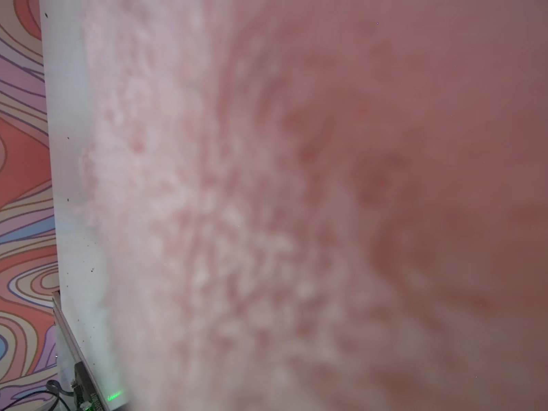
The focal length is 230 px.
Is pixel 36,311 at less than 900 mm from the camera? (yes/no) yes
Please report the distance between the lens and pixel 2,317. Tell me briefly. Roughly 446 mm.
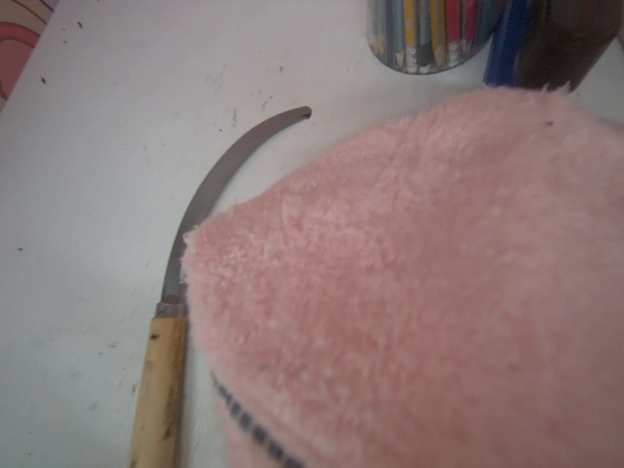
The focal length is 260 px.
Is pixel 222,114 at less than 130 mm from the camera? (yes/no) no
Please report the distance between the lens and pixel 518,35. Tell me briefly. Roughly 132 mm.
